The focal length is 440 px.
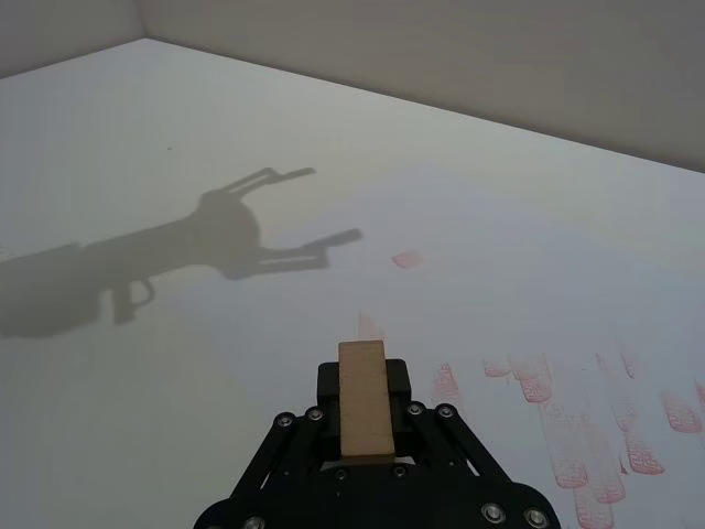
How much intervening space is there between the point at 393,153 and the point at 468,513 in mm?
298

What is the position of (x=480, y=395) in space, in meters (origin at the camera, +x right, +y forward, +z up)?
(0.056, 0.187, -0.056)

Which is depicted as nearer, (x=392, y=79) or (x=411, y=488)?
(x=411, y=488)

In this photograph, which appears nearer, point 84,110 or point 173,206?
point 173,206

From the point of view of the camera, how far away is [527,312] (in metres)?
0.221

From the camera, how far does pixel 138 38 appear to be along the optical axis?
654 mm

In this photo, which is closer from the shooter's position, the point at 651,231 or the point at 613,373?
the point at 613,373

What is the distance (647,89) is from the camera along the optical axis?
313mm

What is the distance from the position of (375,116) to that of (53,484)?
0.357 metres

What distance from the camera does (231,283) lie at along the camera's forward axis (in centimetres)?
25.0

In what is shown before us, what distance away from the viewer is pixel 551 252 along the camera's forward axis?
0.255 meters

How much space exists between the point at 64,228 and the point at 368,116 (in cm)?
26.8

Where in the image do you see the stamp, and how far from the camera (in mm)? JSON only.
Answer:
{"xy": [364, 400], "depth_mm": 145}

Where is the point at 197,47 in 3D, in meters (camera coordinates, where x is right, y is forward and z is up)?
(-0.214, 0.604, 0.305)

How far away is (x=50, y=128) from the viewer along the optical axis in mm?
435

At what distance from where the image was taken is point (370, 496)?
4.00 inches

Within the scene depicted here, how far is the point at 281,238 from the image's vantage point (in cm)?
27.9

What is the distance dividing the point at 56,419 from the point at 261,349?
0.093 m
